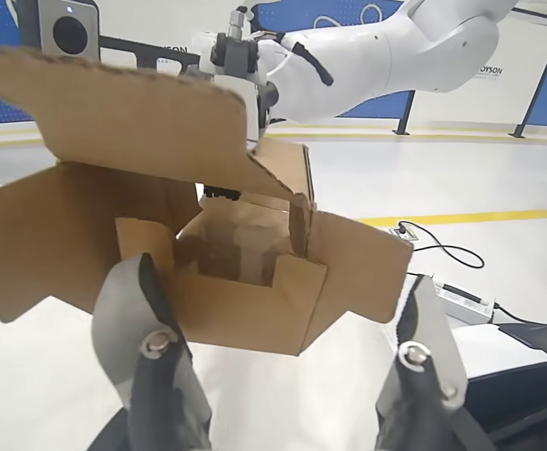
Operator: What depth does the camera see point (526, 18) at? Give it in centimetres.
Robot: 331.8 centimetres.
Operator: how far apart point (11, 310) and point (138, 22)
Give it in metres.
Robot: Approximately 2.968 metres.
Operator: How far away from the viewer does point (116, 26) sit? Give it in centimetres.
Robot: Depth: 247.8 centimetres.
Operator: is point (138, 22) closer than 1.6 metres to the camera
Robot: no
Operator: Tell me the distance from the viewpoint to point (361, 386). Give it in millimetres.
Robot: About 260 millimetres from the camera.
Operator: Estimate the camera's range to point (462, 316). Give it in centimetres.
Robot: It's 107.3 centimetres away.
